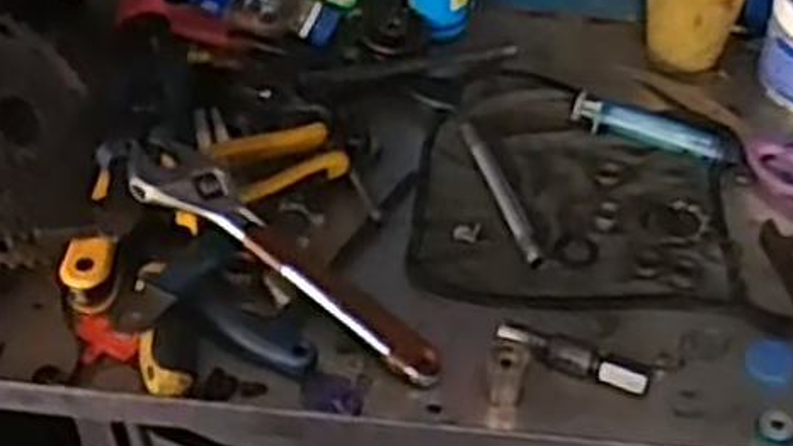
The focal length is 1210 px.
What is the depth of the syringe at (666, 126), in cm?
87.9
